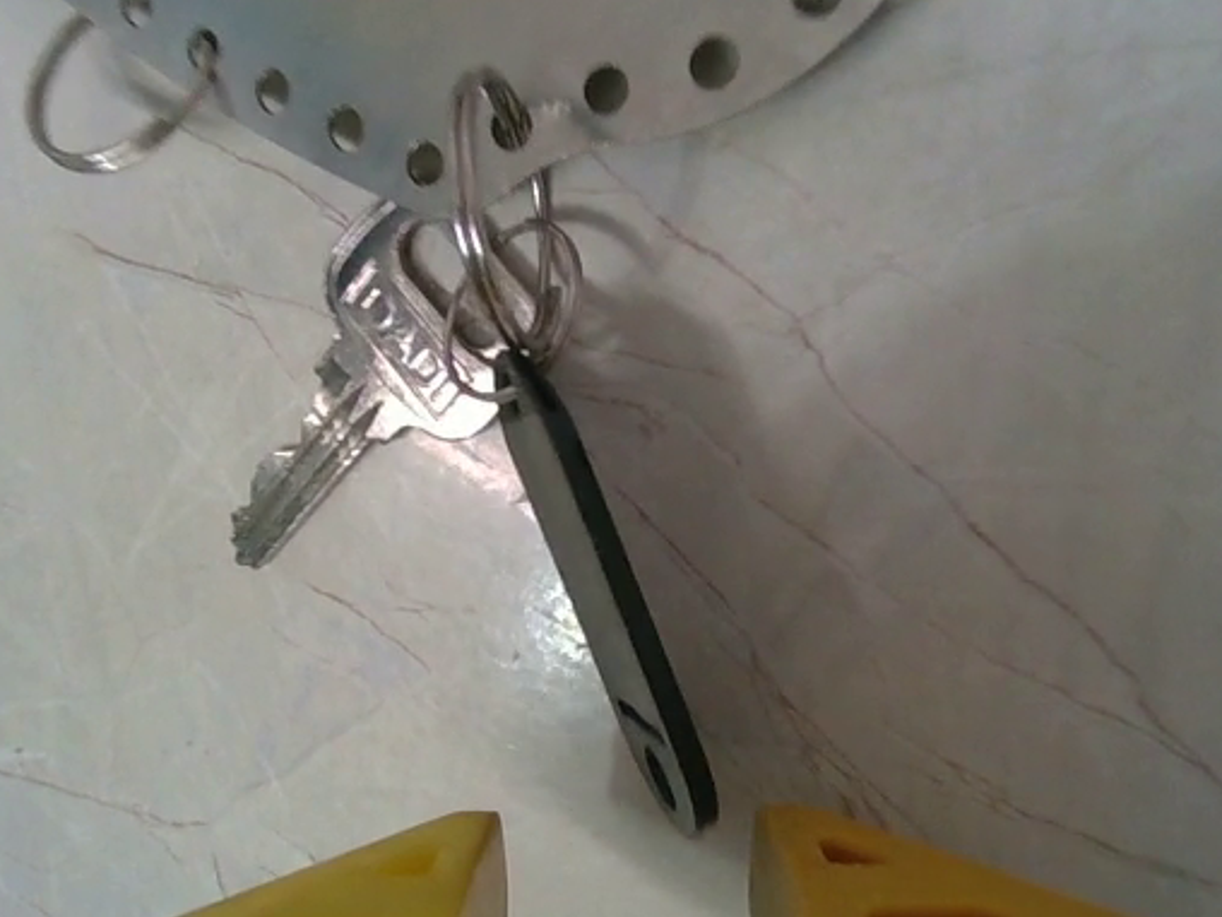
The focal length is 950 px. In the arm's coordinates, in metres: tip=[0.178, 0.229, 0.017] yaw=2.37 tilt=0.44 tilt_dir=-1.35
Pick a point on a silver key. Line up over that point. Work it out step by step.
Silver key: pixel (345, 419)
Spot straight below the gripper: (661, 807)
Offset right in the picture ≈ -0.037 m
Offset up in the picture ≈ 0.041 m
Picture right, in the arm's axes = (cos(yaw), sin(yaw)) = (cos(2.37), sin(2.37)) = (-0.717, 0.697)
Picture up, in the arm's axes = (-sin(yaw), cos(yaw)) = (-0.697, -0.717)
Move = offset right * picture right + offset up * picture up = -0.037 * (-0.717, 0.697) + 0.041 * (-0.697, -0.717) = (-0.002, -0.055) m
New position = tip + move = (0.178, 0.229) + (-0.002, -0.055) = (0.176, 0.174) m
Length of the move = sqrt((-0.002)^2 + (-0.055)^2) = 0.055 m
Lined up before moving (within 0.02 m)? 0.055 >= 0.02, so no
